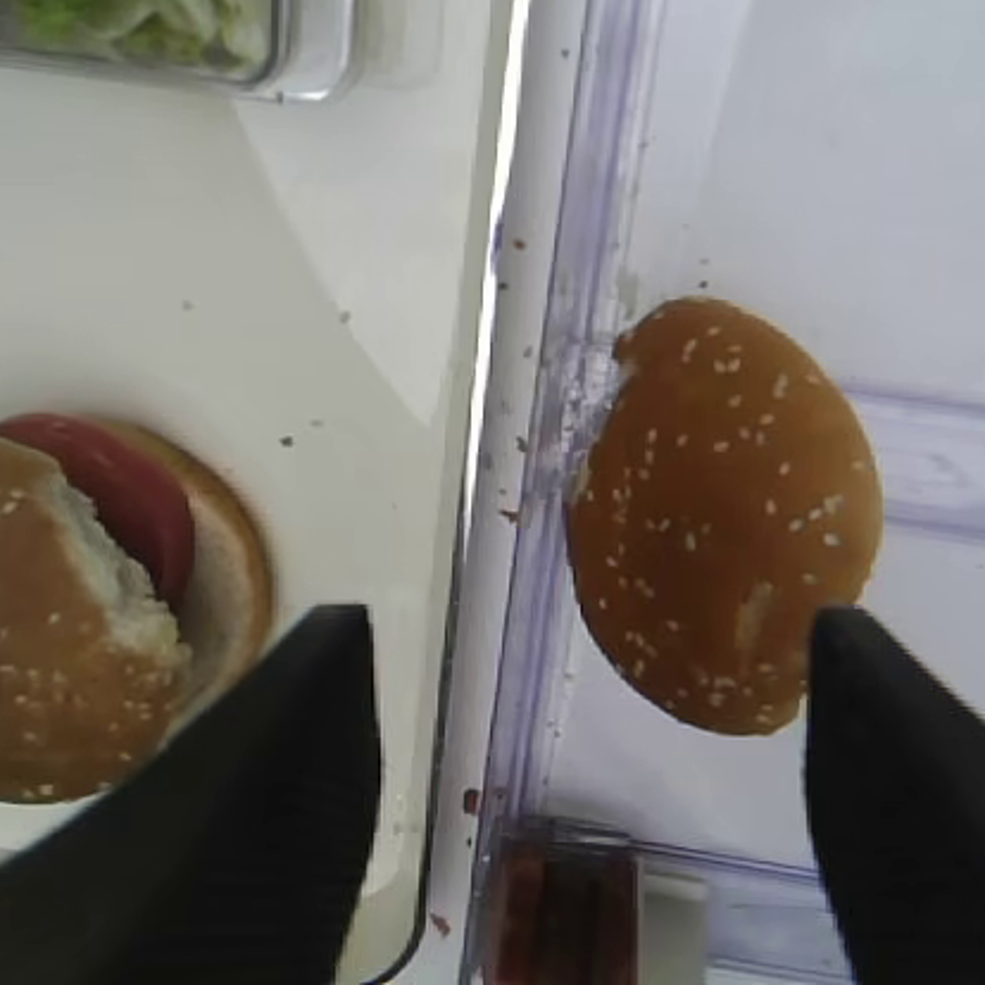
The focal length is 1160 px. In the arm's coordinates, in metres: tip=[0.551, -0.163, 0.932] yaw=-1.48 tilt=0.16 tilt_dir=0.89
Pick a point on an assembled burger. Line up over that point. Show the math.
Assembled burger: pixel (27, 605)
Where the gripper would land: (651, 405)
Gap right in the picture ≈ -0.126 m
Gap up in the picture ≈ -0.045 m
Picture right, in the arm's axes = (cos(yaw), sin(yaw)) = (cos(-1.48), sin(-1.48)) = (0.091, -0.996)
Picture up, in the arm's axes = (-sin(yaw), cos(yaw)) = (0.996, 0.091)
Move = gap right × picture right + gap up × picture up = -0.126 × (0.091, -0.996) + (-0.045) × (0.996, 0.091) = (-0.056, 0.121) m
Goal = tip + move = (0.551, -0.163) + (-0.056, 0.121) = (0.495, -0.042) m
Length of the move = √((-0.056)² + 0.121²) = 0.133 m
Lined up before moving (within 0.02 m)? 0.133 ≥ 0.02, so no
